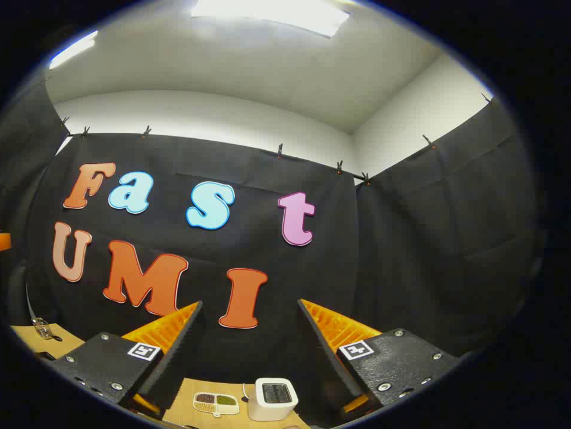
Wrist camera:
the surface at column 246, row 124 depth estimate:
184.9cm.
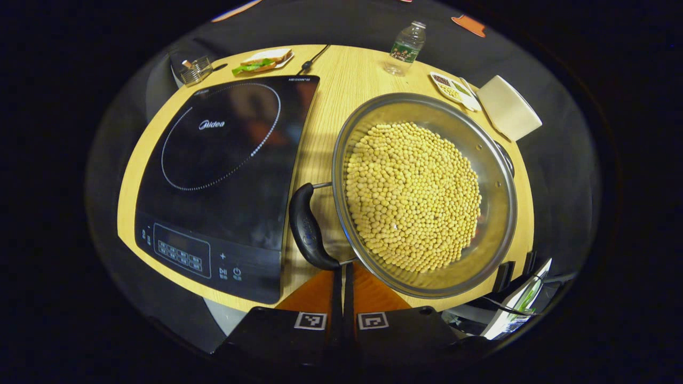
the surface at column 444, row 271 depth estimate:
16.4cm.
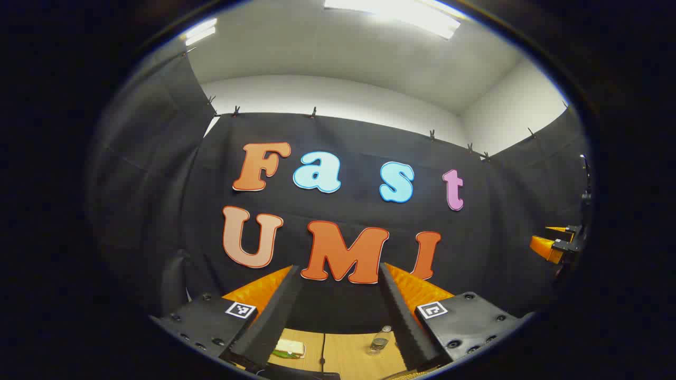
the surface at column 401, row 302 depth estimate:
7.5cm.
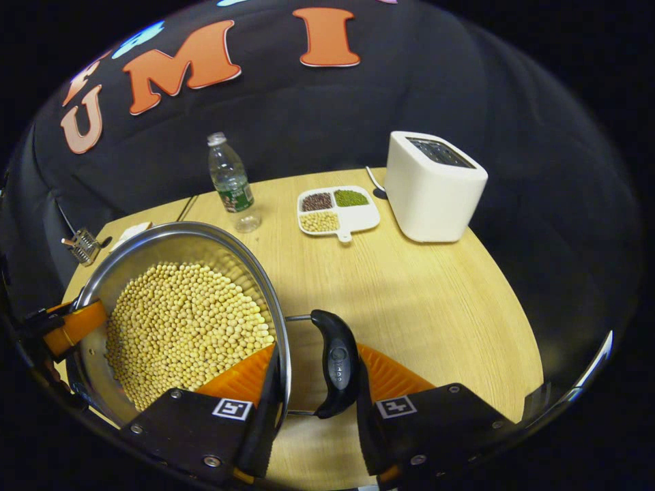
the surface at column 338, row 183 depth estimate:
57.6cm.
